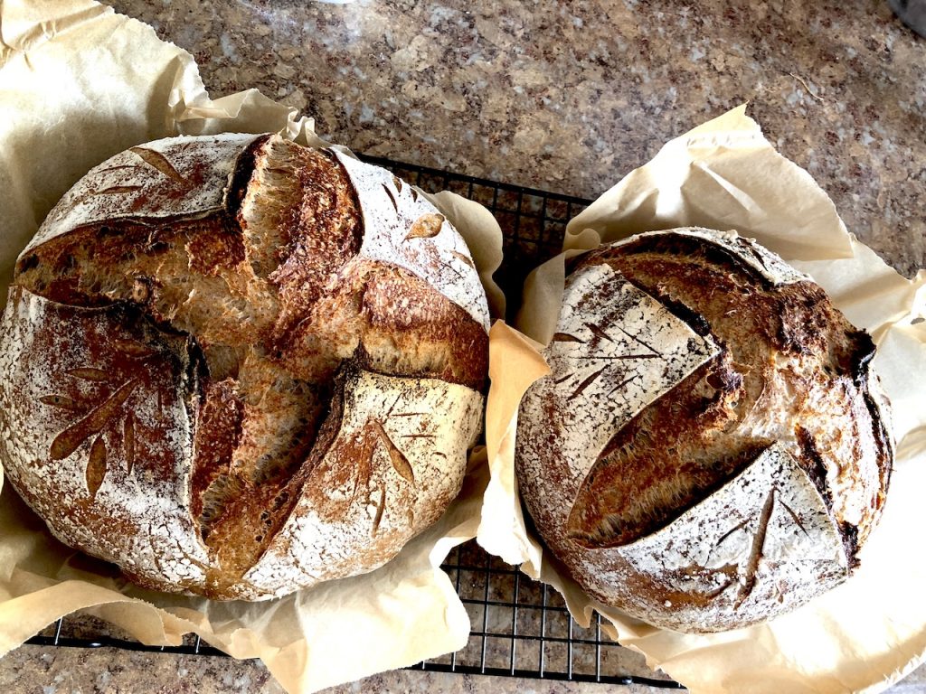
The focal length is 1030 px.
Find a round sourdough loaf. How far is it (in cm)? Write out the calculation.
Position in the image: (703, 434)
Edge pixels: (658, 231), (741, 625)
Size in pixels = √((741 - 658)² + (625 - 231)²) = 403 px
Actual size ≈ 20.0 cm
Depth = focal length × actual size / size in pixels = 1030 × 20.0 / 403 = 51.1 cm
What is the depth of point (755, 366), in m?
0.501
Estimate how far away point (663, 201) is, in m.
0.584
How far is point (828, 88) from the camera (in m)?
0.674
